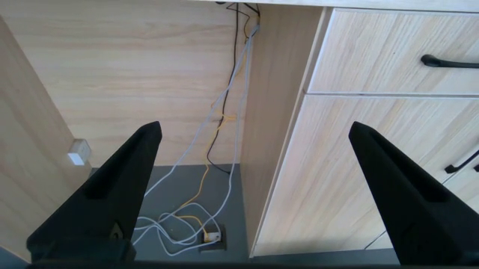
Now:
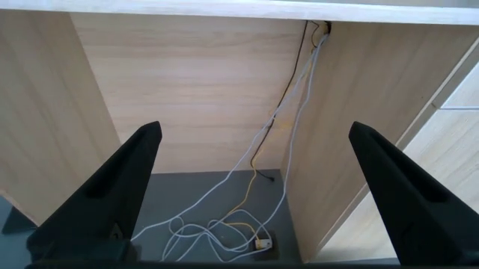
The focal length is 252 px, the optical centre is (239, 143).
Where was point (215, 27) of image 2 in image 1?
[146, 17]
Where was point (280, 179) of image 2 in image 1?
[238, 174]
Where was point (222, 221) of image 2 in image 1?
[174, 214]
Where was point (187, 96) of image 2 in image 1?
[131, 87]
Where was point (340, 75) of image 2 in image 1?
[263, 66]
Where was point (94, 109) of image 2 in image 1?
[33, 99]
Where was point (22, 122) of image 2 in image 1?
out of view
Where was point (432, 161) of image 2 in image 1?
[323, 150]
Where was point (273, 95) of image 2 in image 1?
[219, 88]
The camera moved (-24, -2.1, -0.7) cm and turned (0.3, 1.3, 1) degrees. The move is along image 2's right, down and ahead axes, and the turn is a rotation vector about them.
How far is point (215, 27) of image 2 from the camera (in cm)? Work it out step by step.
Same point in image 1: (146, 17)
Lens distortion: small
With the camera's turn undone = (146, 17) rotated by (-0.3, -1.3, -1) degrees = (138, 19)
Shift in x = 138 - 215 = -77 px
Pixels from centre = 138 - 239 = -101 px
Depth = (focal length * move right - pixels from centre * move ahead) / shift = (252 * (-24) - (-101) * (-0.7)) / (-77) = (-6048 - 70.7) / (-77) = -6118.7 / (-77) = 79.5 cm
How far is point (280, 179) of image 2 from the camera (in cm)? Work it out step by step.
Same point in image 1: (238, 174)
Lens distortion: small
With the camera's turn undone = (238, 174) rotated by (-0.3, -1.3, -1) degrees = (233, 175)
Shift in x = 233 - 280 = -47 px
Pixels from centre = 233 - 239 = -6 px
Depth = (focal length * move right - pixels from centre * move ahead) / shift = (252 * (-24) - (-6) * (-0.7)) / (-47) = (-6048 - 4.2) / (-47) = -6052.2 / (-47) = 128.8 cm
